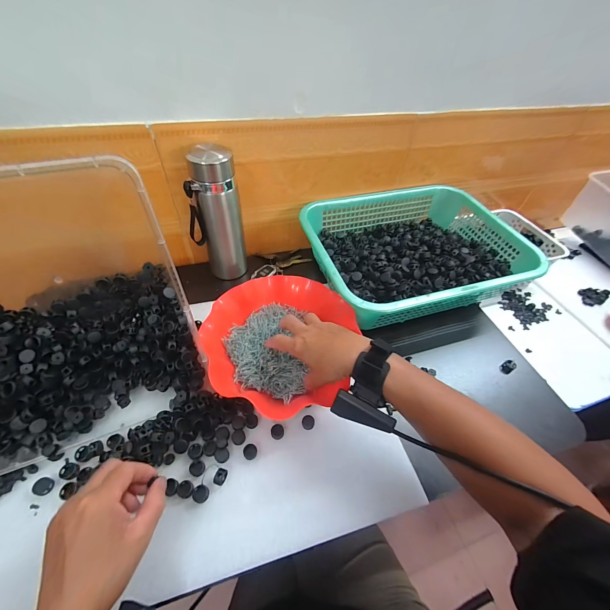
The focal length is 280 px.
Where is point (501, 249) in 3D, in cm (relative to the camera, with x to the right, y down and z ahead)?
(39.2, -11.1, 56.4)

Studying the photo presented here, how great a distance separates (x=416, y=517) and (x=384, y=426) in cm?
95.0

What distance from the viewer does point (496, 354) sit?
49.6 cm

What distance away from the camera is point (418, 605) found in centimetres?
39.8

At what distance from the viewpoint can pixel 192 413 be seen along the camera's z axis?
1.205 ft

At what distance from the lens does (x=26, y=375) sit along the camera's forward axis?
34.8 cm

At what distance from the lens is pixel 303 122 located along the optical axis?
0.46m

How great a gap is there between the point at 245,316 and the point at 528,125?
720 millimetres

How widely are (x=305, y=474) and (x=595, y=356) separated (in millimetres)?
729

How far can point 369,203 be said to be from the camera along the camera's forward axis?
608 millimetres

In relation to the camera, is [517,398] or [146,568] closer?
[146,568]

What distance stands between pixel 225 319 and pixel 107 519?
262mm

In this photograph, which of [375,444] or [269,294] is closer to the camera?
[375,444]

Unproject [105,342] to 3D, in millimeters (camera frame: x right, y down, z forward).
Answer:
(-287, 54, 407)

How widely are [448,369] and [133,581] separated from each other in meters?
0.47

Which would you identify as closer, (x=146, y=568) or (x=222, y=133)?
(x=146, y=568)

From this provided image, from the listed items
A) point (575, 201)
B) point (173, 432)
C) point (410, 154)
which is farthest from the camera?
point (575, 201)

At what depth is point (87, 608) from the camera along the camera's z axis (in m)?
0.20

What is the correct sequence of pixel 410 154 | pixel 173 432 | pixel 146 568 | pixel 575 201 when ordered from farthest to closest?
pixel 575 201 > pixel 410 154 > pixel 173 432 > pixel 146 568

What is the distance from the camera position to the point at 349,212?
60.8cm

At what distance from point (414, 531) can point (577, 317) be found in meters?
0.84

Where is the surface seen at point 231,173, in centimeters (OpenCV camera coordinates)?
(-11.4, -20.4, 43.7)

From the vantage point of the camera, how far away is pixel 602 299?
748 millimetres
